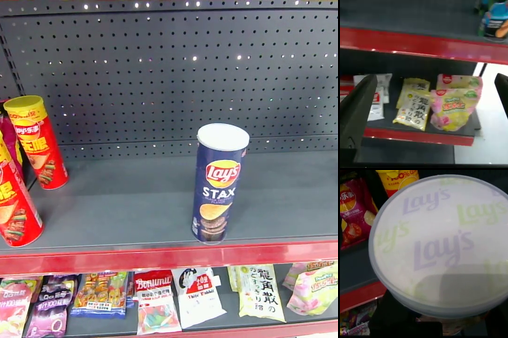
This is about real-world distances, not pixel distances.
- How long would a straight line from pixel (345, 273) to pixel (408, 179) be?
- 11.3 in
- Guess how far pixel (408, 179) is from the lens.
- 9.8 in
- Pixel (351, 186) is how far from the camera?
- 17.5 in
